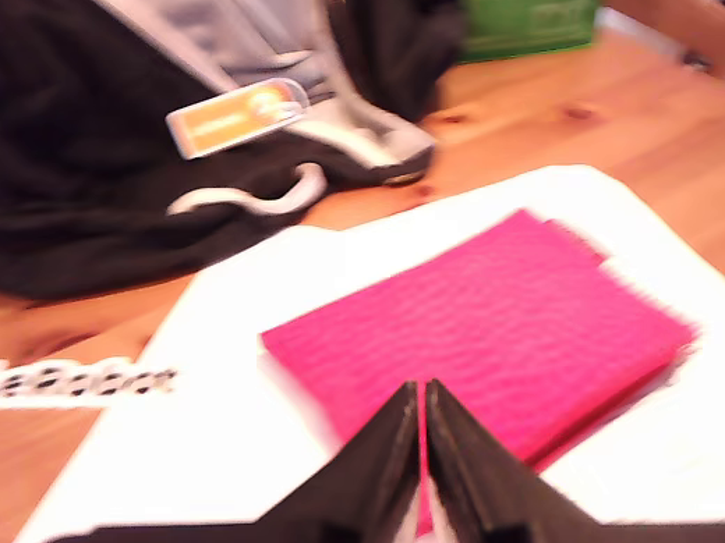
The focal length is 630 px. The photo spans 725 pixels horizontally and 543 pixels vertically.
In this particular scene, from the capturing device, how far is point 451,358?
0.999 feet

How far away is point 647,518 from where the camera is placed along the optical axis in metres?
0.288

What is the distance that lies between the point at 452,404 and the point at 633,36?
0.653 metres

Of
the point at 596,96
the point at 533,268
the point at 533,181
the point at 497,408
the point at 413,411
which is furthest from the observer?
the point at 596,96

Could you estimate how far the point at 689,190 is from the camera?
462mm

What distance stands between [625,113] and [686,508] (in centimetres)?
36.2

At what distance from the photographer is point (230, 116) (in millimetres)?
487

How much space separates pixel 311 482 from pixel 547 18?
0.604 metres

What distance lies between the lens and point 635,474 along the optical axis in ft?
0.994

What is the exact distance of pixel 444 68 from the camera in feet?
1.662

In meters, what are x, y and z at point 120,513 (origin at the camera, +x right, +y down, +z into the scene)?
(-0.110, 0.111, 0.299)

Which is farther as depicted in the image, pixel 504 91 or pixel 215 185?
pixel 504 91

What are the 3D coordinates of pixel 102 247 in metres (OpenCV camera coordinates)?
(-0.157, -0.015, 0.394)

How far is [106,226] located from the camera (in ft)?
1.285

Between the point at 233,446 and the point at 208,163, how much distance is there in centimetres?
23.2

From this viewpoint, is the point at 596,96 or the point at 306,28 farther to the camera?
the point at 596,96

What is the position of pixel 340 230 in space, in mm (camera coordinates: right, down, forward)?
(-15, -28, 437)

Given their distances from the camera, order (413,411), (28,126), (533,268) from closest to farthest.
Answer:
(413,411) → (533,268) → (28,126)

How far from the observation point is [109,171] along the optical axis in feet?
1.513

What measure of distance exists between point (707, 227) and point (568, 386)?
209 mm

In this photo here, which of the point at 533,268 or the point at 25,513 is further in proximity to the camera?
the point at 533,268

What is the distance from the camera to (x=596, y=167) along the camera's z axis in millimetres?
484

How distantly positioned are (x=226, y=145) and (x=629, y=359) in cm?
32.4
